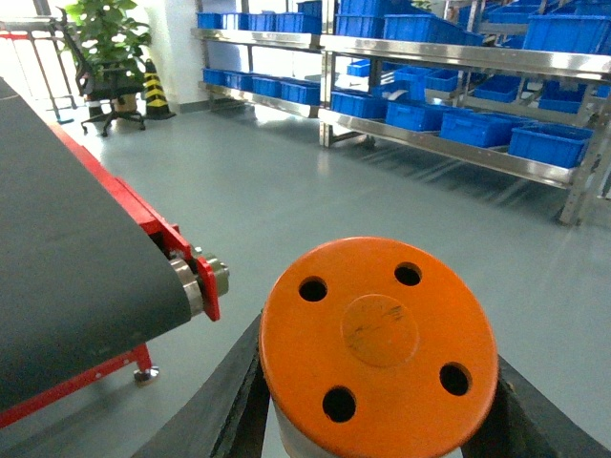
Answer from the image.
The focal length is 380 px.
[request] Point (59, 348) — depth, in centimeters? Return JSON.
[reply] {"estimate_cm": 39.7}
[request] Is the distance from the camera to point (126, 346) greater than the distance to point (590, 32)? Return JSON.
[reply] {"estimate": false}
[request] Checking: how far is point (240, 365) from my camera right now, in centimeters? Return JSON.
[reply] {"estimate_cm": 7.2}
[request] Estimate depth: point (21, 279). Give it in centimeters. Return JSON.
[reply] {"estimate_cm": 45.2}
